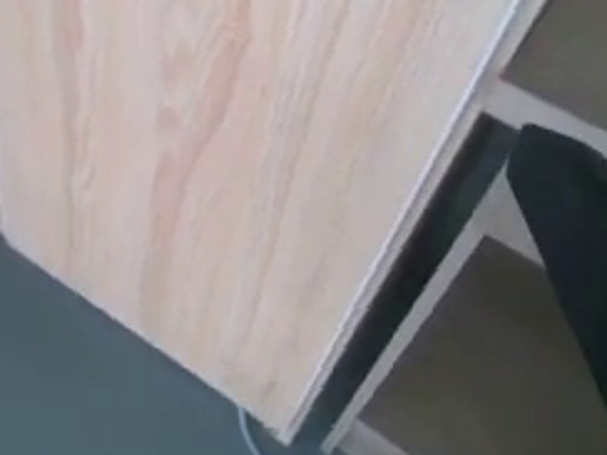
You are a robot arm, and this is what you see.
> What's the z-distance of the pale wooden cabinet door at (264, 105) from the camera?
Approx. 622 mm.
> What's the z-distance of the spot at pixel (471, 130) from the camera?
Approx. 559 mm.
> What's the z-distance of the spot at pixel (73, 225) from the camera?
Approx. 909 mm.
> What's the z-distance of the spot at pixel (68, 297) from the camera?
Approx. 1127 mm.
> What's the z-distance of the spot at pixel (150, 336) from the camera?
Approx. 1006 mm.
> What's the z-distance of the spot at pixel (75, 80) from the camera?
Approx. 711 mm.
